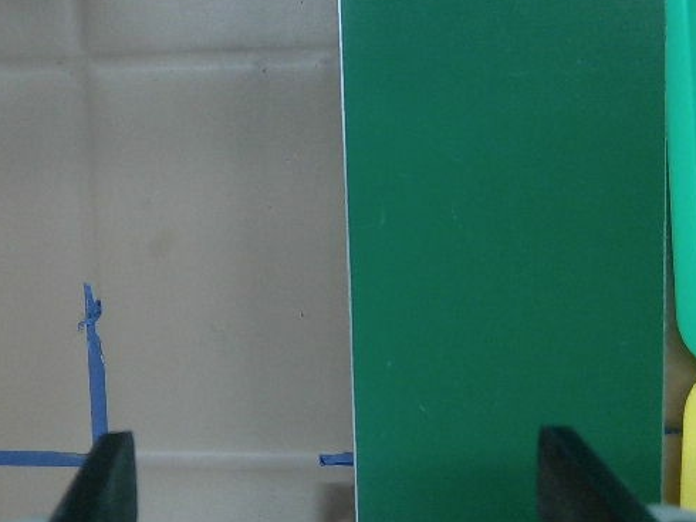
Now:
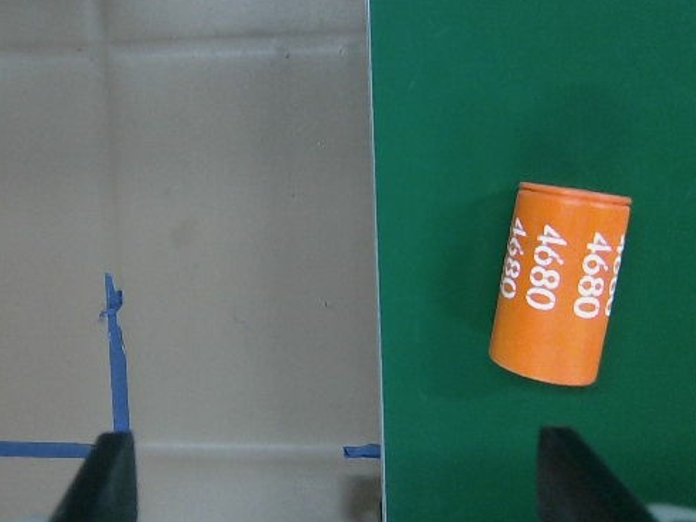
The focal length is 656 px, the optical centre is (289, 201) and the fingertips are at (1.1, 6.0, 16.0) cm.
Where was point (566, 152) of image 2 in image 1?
[529, 171]
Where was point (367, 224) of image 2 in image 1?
[340, 236]
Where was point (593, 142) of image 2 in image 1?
[555, 162]
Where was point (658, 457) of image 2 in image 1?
[624, 462]
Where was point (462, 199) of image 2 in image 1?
[429, 215]
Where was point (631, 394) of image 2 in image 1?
[597, 401]
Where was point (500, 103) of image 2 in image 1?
[466, 123]
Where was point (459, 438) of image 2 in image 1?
[430, 445]
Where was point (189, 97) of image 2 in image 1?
[167, 110]
